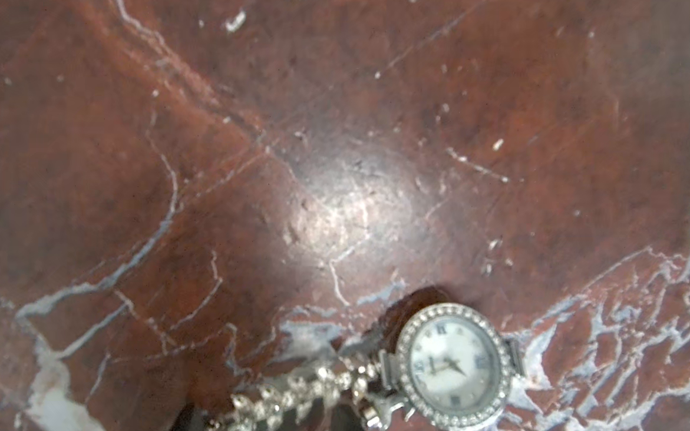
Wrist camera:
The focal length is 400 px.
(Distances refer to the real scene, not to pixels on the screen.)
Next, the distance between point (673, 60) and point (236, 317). 11.8 cm
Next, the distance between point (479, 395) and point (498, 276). 2.9 cm
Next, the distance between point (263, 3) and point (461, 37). 4.2 cm
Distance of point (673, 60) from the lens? 10.9 cm
